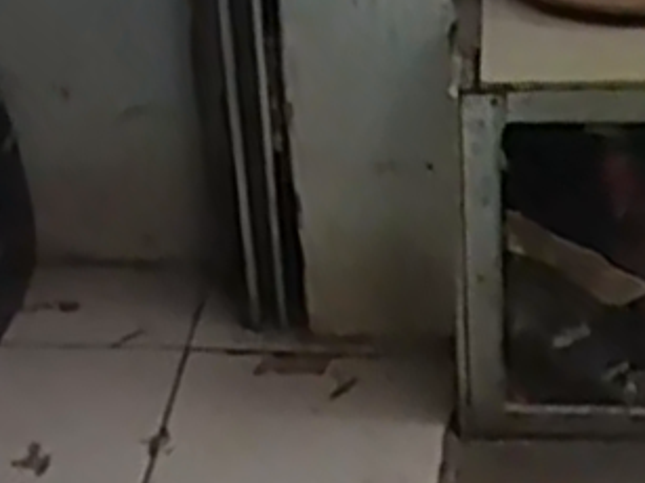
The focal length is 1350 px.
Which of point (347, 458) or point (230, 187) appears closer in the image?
point (347, 458)

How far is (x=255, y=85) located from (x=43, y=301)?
1.222ft

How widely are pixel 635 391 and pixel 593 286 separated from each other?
0.130m

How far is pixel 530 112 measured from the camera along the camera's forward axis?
3.964 ft

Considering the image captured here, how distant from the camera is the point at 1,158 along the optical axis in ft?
4.735

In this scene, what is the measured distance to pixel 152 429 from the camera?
1370 mm

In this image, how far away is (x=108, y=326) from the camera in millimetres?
1535

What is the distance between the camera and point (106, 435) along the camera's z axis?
1.357 meters

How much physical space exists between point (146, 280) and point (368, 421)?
35.2 centimetres

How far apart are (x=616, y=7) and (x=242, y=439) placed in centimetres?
56.6

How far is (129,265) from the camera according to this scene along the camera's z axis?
1.600m

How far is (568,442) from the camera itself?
53.31 inches

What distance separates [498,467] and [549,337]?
137mm

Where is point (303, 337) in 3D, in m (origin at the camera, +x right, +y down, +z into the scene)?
(-0.020, 0.103, 1.480)

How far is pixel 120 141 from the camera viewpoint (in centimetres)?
161.1

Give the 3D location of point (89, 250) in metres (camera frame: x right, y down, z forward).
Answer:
(-0.276, 0.011, 1.610)

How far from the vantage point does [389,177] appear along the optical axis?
141.2 centimetres

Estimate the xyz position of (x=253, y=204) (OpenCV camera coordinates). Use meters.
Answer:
(-0.074, -0.040, 1.454)

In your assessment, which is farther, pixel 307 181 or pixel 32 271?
pixel 32 271

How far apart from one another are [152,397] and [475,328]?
1.135 feet
